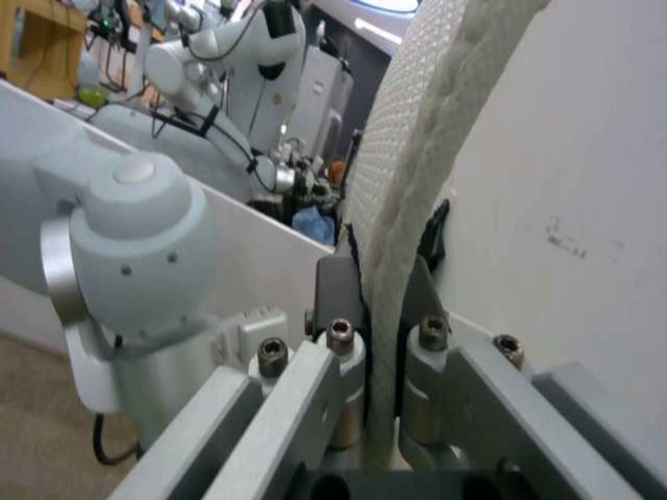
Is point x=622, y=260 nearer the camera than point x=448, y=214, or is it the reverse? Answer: point x=622, y=260
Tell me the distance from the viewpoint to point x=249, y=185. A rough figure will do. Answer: roughly 1.2 metres
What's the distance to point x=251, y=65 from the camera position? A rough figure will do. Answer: roughly 1.2 metres
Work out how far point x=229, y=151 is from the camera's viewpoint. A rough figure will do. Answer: roughly 1.1 metres
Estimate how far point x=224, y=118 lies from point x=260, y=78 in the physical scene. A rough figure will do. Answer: roughly 0.2 metres
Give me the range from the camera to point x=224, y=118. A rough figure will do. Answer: roughly 1.1 metres
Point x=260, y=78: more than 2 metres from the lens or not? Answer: no
